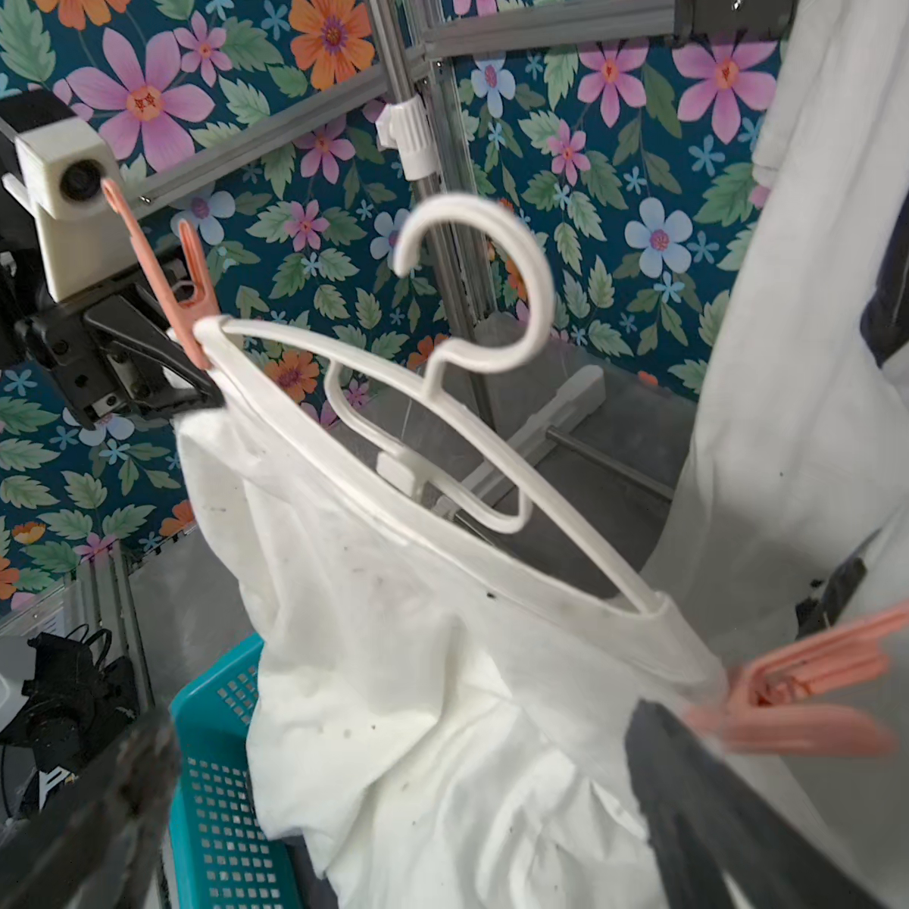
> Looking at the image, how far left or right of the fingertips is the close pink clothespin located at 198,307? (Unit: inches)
Roughly 4 inches to the left.
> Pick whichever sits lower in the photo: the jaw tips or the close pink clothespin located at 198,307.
In the photo, the jaw tips appear lower than the close pink clothespin located at 198,307.
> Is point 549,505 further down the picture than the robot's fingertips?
No.
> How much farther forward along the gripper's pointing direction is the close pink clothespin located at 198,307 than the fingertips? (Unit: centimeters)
That'd be 18 centimeters.
